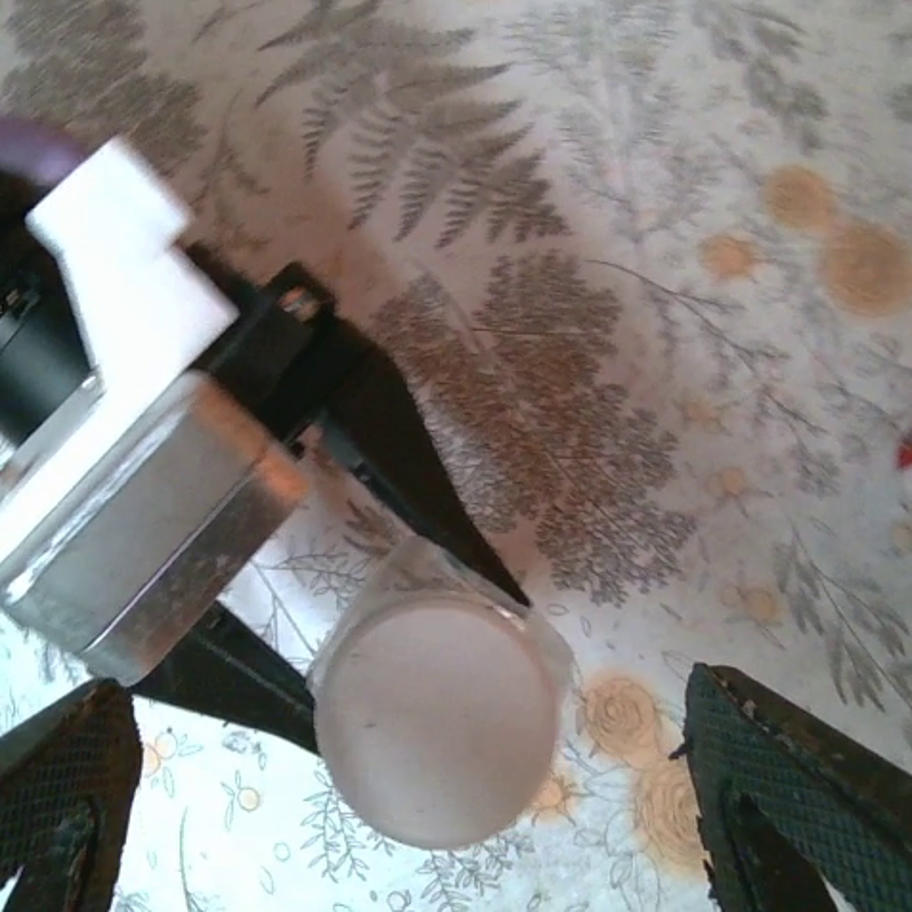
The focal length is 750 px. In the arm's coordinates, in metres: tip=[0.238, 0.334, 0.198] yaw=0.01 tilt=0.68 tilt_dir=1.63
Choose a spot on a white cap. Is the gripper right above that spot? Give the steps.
White cap: pixel (438, 693)
Spot straight below the gripper: (416, 691)
Offset right in the picture ≈ 0.004 m
Offset up in the picture ≈ 0.000 m
Picture right, in the arm's axes = (cos(yaw), sin(yaw)) = (cos(0.01), sin(0.01)) = (1.000, 0.010)
Picture up, in the arm's axes = (-sin(yaw), cos(yaw)) = (-0.010, 1.000)
Move = offset right × picture right + offset up × picture up = 0.004 × (1.000, 0.010) + 0.000 × (-0.010, 1.000) = (0.004, 0.000) m
Target = tip + move = (0.238, 0.334) + (0.004, 0.000) = (0.242, 0.334) m
Length of the move = √(0.004² + 0.000²) = 0.004 m
Lined up (within 0.02 m)? 0.004 < 0.02, so yes
